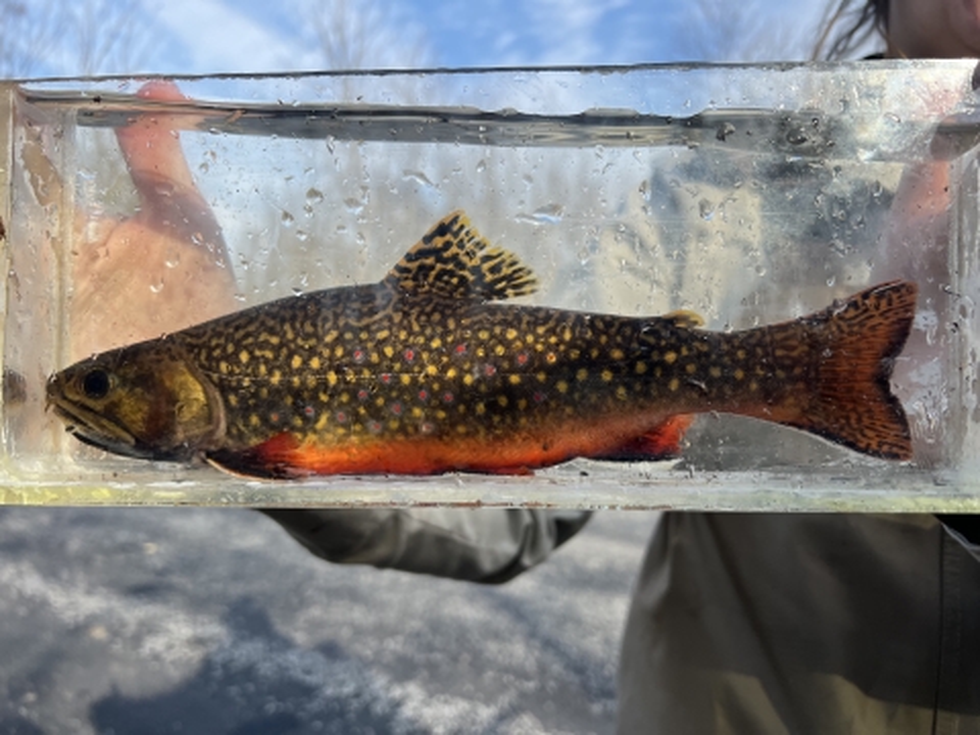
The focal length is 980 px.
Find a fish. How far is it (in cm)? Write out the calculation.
Position in the image: (476, 376)
Edges: (47, 388), (893, 364)
Apparent size = sqrt((893 - 47)**2 + (388 - 364)**2) = 846 px
Actual size ~ 28.0 cm
Distance = focal length * actual size / apparent size = 980 * 28.0 / 846 = 32.4 cm
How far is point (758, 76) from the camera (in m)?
0.354
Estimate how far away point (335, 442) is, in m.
0.322
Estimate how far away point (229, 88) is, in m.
0.355
